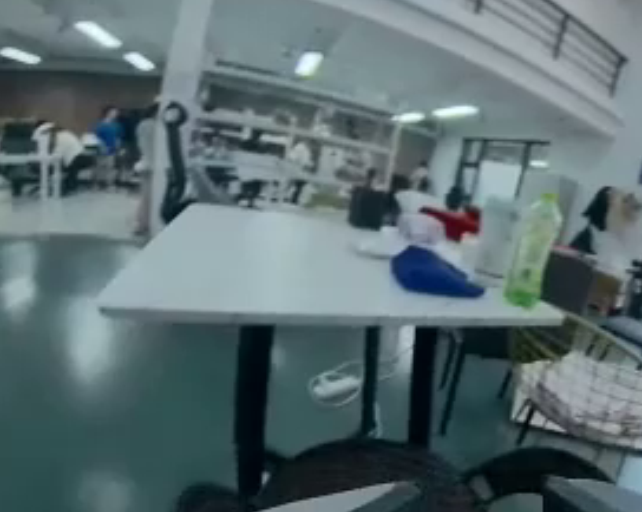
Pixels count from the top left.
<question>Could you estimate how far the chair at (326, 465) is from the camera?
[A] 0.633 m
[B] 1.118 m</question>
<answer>A</answer>
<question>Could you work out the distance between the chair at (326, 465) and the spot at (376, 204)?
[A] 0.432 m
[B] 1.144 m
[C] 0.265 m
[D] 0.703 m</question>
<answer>D</answer>
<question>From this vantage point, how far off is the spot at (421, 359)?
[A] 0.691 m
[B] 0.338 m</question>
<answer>A</answer>
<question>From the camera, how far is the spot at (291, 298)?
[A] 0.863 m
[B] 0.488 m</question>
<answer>B</answer>
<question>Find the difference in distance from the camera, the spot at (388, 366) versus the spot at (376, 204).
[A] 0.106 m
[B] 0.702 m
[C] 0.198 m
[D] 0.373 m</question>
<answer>B</answer>
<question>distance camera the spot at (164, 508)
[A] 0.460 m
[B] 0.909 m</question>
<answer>B</answer>
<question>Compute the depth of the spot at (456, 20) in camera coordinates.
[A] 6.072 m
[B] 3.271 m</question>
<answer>B</answer>
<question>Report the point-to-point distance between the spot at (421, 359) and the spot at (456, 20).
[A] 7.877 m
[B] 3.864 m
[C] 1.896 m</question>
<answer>B</answer>
